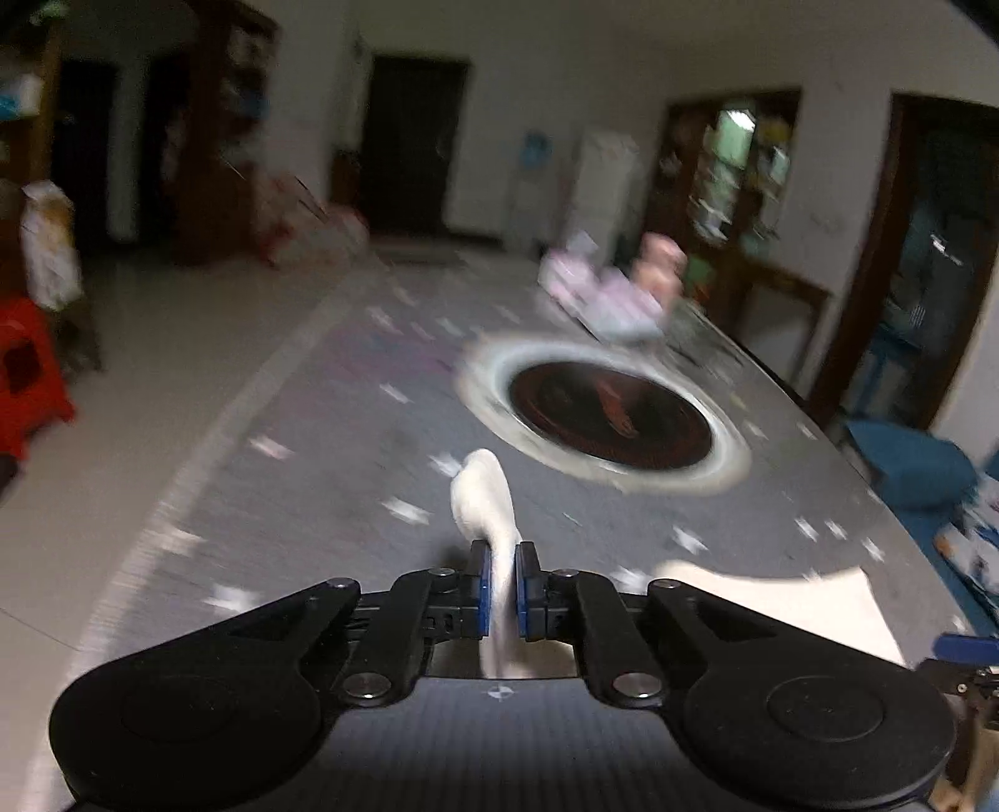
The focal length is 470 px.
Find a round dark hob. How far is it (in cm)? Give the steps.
Pixel: (622, 418)
Opposite edges: (509, 386), (712, 443)
Span in the image = √((712 − 509)² + (443 − 386)²) = 211 px
Actual span ≈ 22.4 cm
Distance from the camera = focal length × actual span ÷ span in the image = 470 × 22.4 ÷ 211 = 49.9 cm
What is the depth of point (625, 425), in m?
0.457
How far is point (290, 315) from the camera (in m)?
2.226
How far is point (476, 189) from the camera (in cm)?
419.6
